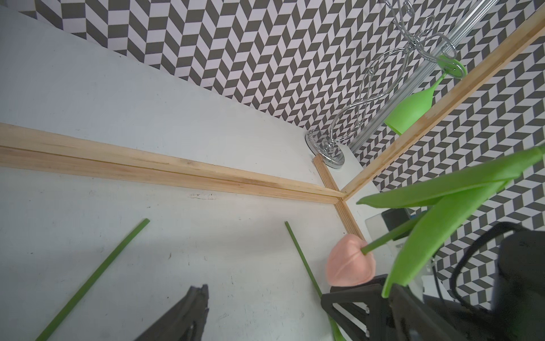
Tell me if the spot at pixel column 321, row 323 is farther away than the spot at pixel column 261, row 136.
no
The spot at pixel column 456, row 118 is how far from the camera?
about 56.5 centimeters
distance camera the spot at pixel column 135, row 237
about 19.1 centimeters
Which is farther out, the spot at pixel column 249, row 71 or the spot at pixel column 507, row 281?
the spot at pixel column 249, row 71
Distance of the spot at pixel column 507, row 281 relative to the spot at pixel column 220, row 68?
about 51.1 centimeters
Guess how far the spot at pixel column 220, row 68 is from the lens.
about 42.0 centimeters
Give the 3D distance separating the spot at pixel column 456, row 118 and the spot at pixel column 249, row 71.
about 60.2 centimeters
